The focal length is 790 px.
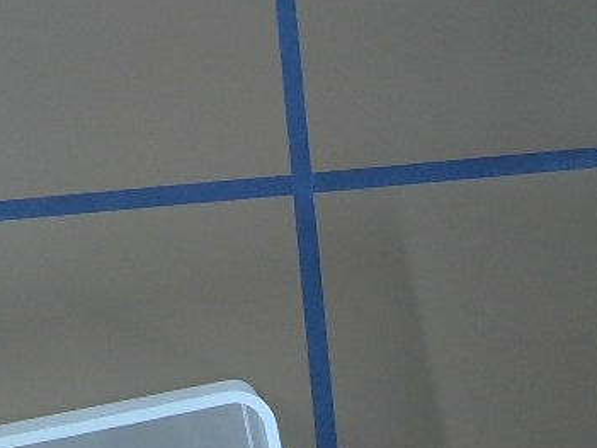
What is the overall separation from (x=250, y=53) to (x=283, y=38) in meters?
0.018

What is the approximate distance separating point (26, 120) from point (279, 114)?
12.6 centimetres

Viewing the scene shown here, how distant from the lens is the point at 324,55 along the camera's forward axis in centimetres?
38.8

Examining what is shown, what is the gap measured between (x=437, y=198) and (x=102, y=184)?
6.41 inches

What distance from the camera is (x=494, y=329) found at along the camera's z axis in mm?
385

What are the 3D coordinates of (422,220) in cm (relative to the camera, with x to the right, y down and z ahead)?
(5.9, -0.2, 38.6)

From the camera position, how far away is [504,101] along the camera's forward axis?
39.1cm

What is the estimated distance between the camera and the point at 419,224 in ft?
1.266

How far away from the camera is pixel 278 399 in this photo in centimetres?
37.8

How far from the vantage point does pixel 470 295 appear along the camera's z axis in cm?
38.5

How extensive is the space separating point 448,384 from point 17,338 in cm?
20.7

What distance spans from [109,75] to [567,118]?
22.3cm

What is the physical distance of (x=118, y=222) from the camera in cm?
38.0

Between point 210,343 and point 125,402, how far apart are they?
5.0cm

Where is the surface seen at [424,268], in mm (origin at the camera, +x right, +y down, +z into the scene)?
(60, 21, 385)

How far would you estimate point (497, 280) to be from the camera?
386 millimetres

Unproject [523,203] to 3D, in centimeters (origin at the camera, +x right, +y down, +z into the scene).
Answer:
(10.7, -1.0, 38.8)

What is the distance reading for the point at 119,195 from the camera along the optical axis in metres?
0.381
